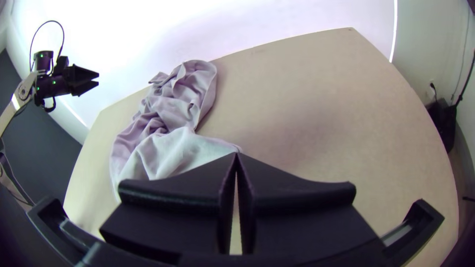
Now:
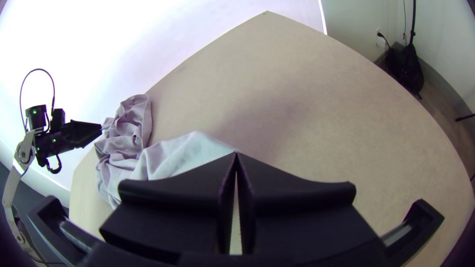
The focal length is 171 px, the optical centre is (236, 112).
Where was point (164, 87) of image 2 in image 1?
[233, 64]
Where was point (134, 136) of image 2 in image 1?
[192, 104]
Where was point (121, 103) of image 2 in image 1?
[184, 64]
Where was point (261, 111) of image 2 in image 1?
[340, 127]
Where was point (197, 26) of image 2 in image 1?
[282, 16]
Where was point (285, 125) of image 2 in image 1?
[357, 149]
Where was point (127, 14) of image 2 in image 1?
out of view
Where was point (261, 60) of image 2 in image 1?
[345, 77]
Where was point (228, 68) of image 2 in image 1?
[311, 72]
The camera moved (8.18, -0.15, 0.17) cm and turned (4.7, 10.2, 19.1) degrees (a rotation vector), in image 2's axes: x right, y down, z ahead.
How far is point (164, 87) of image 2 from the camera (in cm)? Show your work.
In image 1: (233, 64)
Lens distortion: too large to triangulate
Estimated depth ≈ 44.5 cm
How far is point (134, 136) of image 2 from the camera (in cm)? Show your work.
In image 1: (192, 104)
Lens distortion: too large to triangulate
Estimated depth ≈ 35.6 cm
